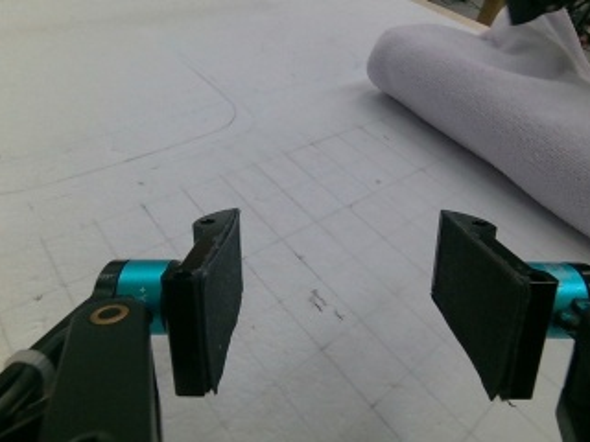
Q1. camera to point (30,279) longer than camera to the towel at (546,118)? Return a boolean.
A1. false

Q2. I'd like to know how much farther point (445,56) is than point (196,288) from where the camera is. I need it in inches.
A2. Something like 6.3 in.

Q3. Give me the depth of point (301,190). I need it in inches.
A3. 7.7 in, roughly.

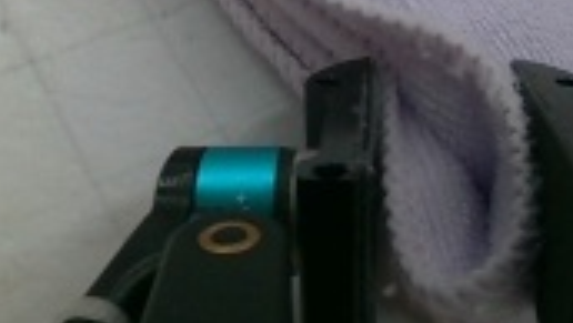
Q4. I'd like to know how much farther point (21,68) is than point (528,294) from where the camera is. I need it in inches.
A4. Something like 1.2 in.

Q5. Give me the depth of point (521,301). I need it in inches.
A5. 3.3 in, roughly.

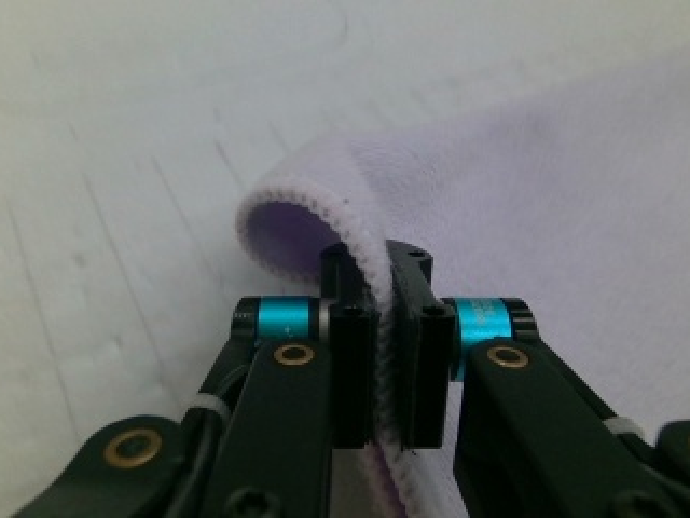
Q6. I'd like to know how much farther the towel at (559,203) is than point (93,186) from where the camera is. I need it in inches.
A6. Something like 1.3 in.

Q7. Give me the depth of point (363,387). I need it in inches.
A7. 3.1 in, roughly.

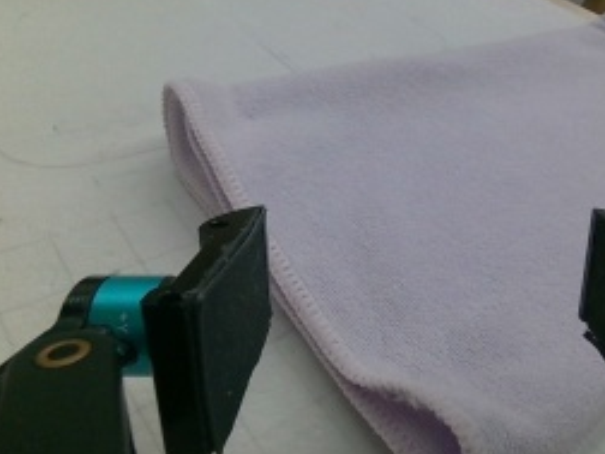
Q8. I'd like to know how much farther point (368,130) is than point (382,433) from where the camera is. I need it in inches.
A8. Something like 3.7 in.

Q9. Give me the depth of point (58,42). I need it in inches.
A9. 11.0 in, roughly.

